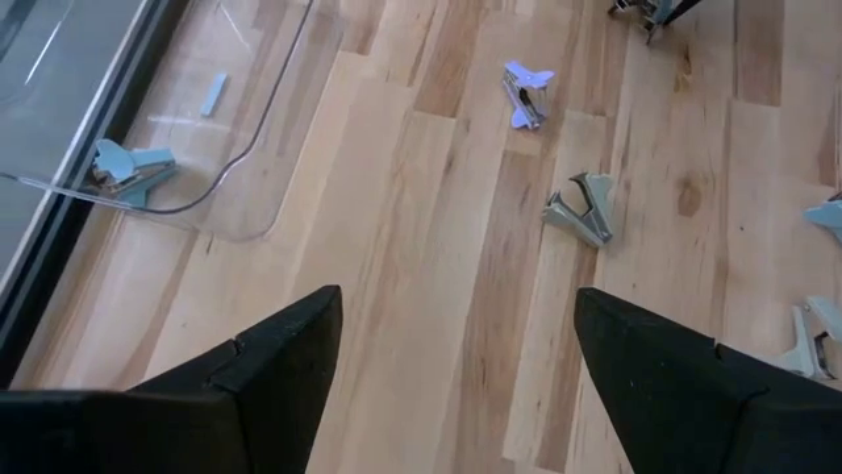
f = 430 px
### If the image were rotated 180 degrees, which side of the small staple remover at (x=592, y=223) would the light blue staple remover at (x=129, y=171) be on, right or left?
Right.

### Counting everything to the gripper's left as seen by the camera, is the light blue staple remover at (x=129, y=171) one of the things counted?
Yes.

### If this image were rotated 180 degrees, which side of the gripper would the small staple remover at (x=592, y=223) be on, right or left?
Left.

